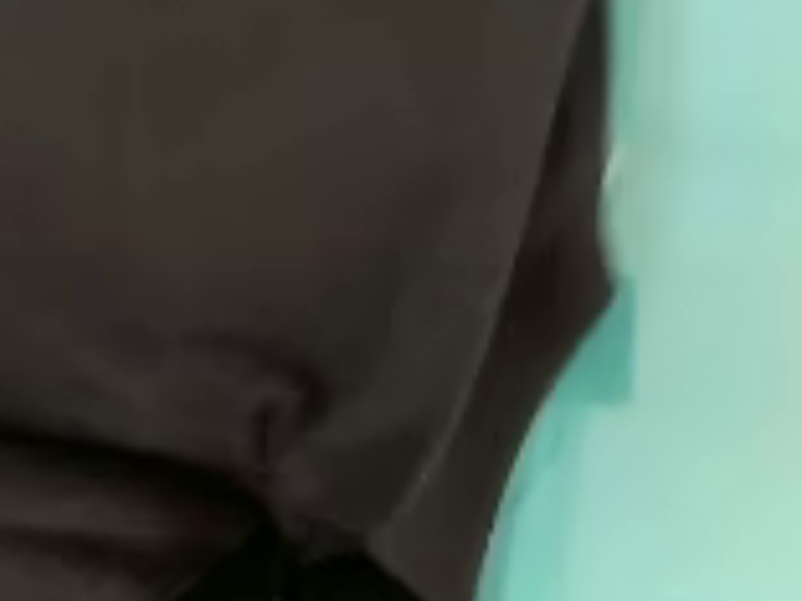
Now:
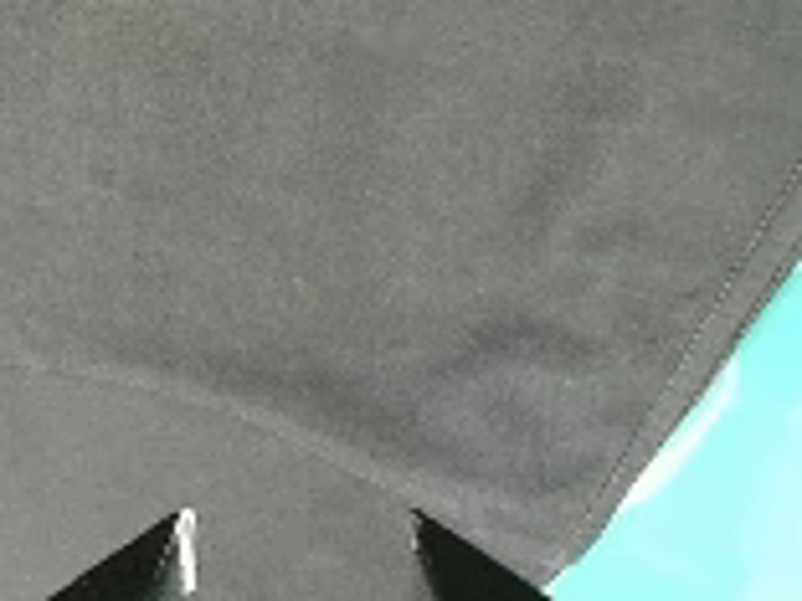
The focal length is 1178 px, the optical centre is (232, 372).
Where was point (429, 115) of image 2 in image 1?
out of view
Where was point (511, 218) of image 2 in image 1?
out of view
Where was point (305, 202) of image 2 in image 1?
out of view
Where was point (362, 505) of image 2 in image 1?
out of view
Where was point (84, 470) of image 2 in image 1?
out of view
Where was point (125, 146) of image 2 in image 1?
out of view
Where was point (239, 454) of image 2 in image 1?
out of view
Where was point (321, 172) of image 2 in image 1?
out of view
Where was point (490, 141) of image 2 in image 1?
out of view
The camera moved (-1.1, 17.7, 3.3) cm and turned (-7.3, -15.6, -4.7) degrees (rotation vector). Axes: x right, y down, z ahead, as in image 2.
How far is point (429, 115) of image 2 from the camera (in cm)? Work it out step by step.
Same point in image 1: out of view, so can't triangulate
Depth by eye ~ 27.2 cm
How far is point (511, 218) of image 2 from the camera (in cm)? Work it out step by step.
Same point in image 1: out of view, so can't triangulate
Depth by eye ~ 27.1 cm
